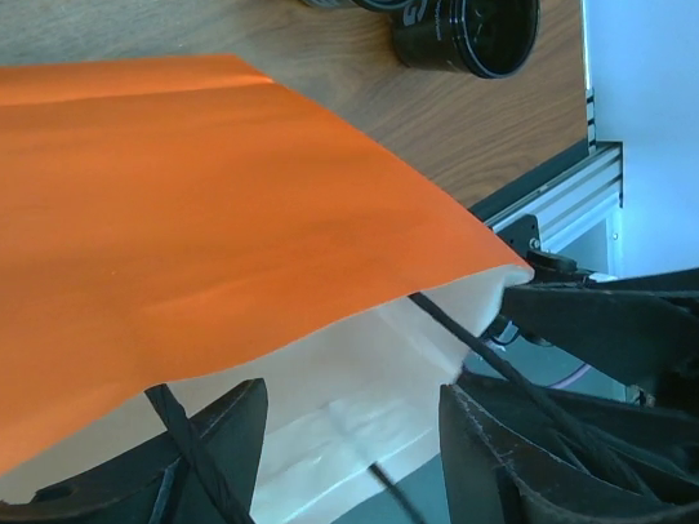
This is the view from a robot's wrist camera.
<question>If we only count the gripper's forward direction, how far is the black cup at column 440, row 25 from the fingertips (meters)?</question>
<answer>Roughly 0.335 meters</answer>
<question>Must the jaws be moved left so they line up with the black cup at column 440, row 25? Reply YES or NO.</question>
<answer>NO</answer>
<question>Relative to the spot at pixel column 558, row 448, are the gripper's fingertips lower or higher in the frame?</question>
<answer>Higher</answer>
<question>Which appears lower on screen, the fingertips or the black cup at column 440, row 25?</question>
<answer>The fingertips</answer>
